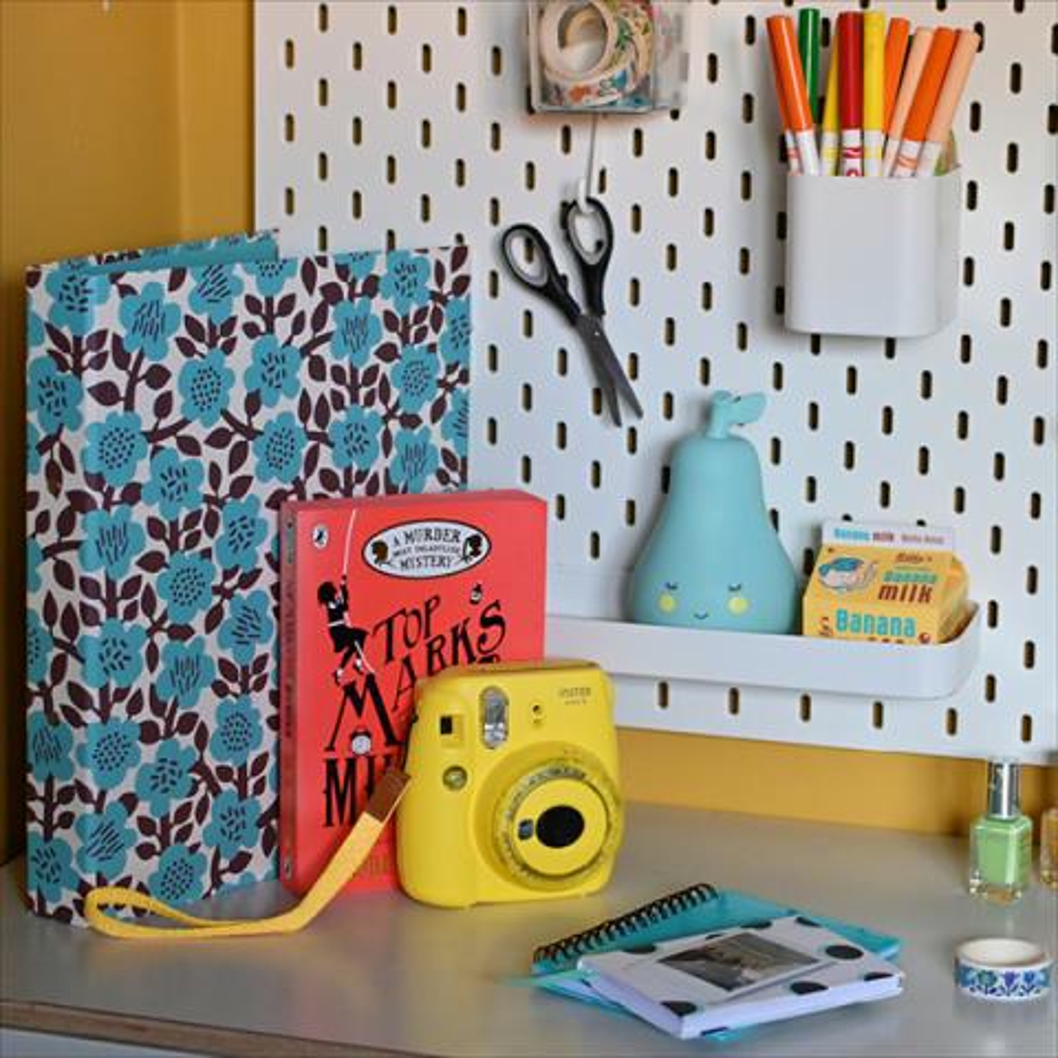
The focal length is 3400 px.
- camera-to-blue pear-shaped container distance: 175 cm.
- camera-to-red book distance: 171 cm.
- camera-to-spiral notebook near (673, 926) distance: 164 cm.
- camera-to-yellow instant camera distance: 168 cm.
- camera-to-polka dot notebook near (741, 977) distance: 156 cm.
